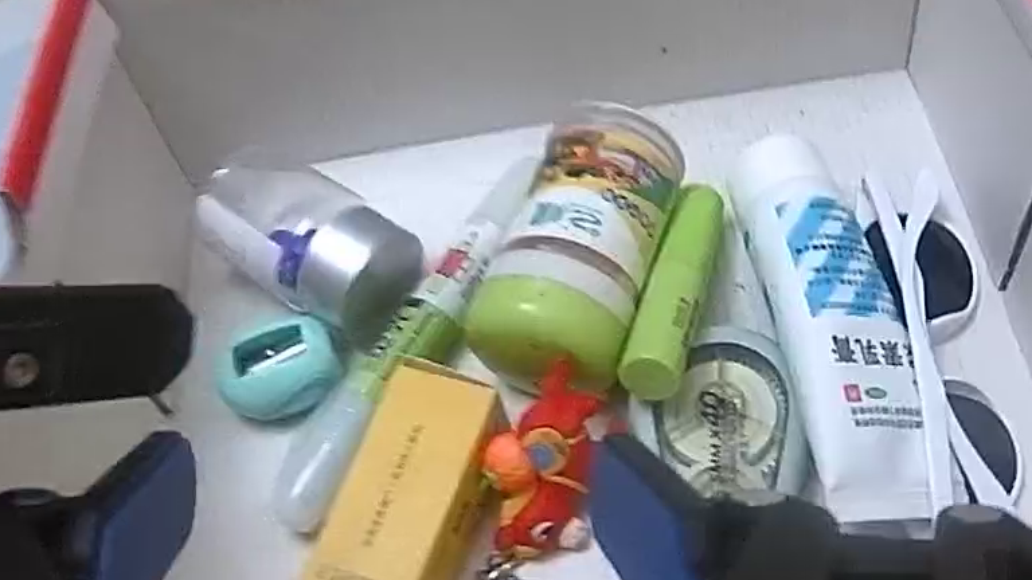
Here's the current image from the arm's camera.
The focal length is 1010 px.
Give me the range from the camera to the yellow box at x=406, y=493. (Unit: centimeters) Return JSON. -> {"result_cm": 25.1}
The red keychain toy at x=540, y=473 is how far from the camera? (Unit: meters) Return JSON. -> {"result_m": 0.255}
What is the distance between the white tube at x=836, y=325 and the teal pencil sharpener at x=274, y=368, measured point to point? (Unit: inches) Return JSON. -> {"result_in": 6.4}
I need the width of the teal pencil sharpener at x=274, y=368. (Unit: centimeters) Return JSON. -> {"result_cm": 4.0}
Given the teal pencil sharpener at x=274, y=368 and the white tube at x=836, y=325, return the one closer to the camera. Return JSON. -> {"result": "white tube"}
